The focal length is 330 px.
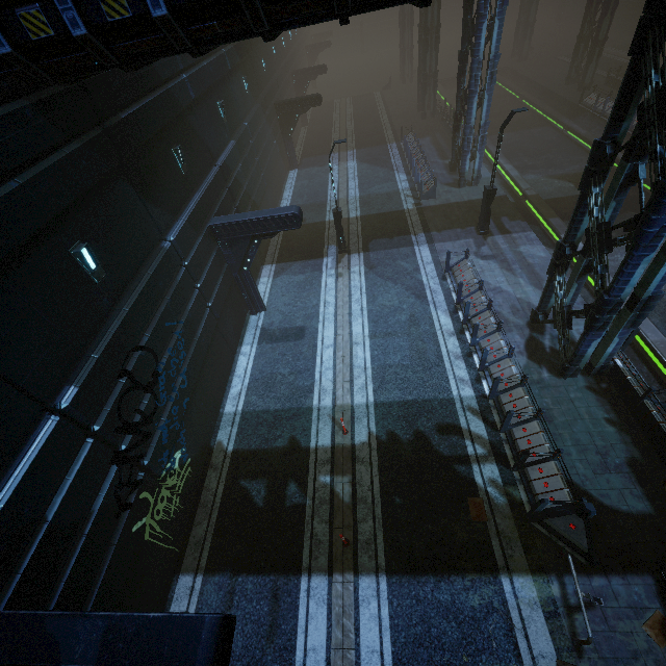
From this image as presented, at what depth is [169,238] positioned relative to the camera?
10539mm

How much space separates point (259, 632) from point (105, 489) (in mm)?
5178

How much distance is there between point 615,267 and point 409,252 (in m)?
9.81

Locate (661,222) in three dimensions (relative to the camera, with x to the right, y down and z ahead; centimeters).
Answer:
(710, -240, 720)

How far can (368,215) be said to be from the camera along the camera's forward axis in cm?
2123

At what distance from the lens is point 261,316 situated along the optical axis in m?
16.3

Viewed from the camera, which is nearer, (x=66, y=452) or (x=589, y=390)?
(x=66, y=452)

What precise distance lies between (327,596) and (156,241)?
35.8 feet

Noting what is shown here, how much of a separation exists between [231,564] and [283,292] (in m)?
11.7

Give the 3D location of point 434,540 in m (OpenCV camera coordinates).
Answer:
(2.72, 5.57, 8.93)

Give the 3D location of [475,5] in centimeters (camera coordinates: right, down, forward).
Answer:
(2445, -5633, 5731)

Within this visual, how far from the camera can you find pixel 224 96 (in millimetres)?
16312

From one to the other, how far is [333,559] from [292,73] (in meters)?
40.7

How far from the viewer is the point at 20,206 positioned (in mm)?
5957

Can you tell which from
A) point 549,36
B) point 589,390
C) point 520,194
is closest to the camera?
point 589,390

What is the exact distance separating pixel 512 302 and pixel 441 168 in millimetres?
14591

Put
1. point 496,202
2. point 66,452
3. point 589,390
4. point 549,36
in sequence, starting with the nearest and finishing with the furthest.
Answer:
point 66,452 < point 589,390 < point 496,202 < point 549,36

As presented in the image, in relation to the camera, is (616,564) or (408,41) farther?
(408,41)

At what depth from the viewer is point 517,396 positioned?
10641 millimetres

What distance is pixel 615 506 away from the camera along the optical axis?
8789 millimetres

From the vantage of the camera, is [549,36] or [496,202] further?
[549,36]

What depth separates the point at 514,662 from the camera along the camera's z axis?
7199 millimetres

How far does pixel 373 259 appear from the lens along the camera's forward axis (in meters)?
18.0
